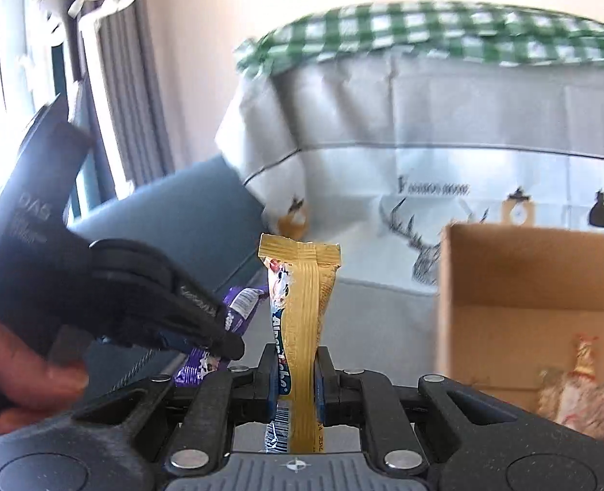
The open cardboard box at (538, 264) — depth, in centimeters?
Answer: 34.2
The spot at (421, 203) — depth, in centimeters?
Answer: 59.9
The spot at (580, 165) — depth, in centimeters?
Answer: 47.7
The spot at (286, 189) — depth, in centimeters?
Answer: 59.7
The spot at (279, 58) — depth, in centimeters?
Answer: 58.8
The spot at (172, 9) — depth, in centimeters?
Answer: 79.9
